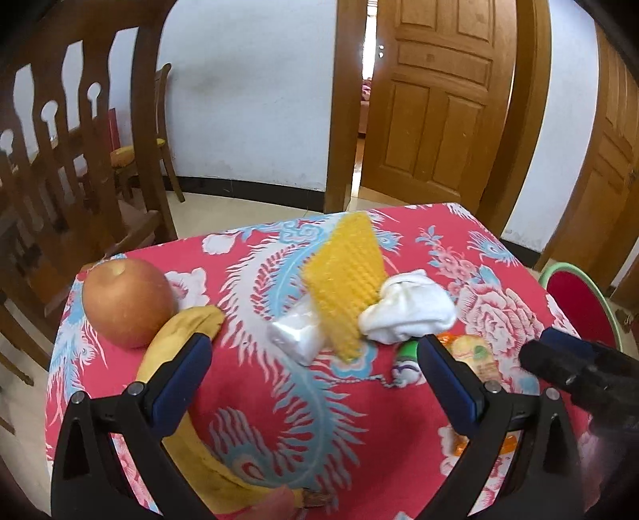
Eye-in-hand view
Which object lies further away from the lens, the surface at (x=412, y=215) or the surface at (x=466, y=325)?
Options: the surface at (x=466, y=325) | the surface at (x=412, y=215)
the surface at (x=412, y=215)

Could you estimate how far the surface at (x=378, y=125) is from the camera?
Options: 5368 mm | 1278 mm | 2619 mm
1278 mm

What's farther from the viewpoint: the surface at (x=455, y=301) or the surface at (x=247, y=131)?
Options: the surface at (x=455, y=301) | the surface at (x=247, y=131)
the surface at (x=247, y=131)

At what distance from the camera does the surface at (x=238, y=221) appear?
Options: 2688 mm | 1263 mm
1263 mm

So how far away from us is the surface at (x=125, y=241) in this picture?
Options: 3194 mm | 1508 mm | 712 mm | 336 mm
336 mm

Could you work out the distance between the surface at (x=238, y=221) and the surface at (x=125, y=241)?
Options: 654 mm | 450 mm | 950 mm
950 mm

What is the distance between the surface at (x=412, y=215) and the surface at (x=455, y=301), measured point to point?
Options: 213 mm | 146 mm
146 mm

